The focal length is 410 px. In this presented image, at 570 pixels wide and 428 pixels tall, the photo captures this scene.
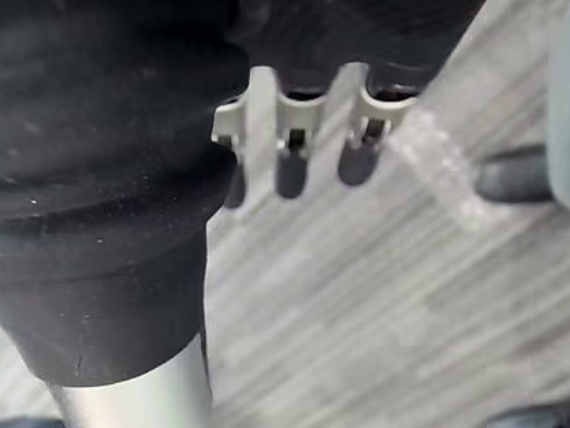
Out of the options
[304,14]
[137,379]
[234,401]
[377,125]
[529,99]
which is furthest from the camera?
[234,401]

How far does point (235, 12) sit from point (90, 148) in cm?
3.4

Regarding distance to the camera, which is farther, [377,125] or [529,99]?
[529,99]

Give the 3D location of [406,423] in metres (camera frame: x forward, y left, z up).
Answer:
(0.659, -0.198, -0.342)

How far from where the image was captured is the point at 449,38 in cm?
10.1

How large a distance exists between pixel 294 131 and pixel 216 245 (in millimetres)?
613

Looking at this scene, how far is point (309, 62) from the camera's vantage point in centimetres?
10.5

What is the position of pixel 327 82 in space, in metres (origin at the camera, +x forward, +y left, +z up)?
(0.124, -0.012, 0.037)

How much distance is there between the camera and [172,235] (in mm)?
60

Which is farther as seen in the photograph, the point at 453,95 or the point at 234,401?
the point at 234,401

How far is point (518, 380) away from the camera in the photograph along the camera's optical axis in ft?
1.999

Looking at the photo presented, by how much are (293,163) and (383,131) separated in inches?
1.59

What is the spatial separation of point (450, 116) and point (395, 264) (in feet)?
0.748

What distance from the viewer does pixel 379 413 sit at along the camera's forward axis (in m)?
0.671

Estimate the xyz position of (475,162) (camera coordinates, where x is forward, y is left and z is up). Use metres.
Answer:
(0.613, -0.267, 0.071)

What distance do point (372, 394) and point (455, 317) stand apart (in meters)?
0.186

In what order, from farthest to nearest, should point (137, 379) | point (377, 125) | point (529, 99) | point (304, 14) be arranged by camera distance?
point (529, 99)
point (377, 125)
point (304, 14)
point (137, 379)

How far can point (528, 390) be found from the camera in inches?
23.87

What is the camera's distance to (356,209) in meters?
0.671

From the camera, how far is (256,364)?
737 millimetres

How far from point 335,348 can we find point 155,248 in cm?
67.8

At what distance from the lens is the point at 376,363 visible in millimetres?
670
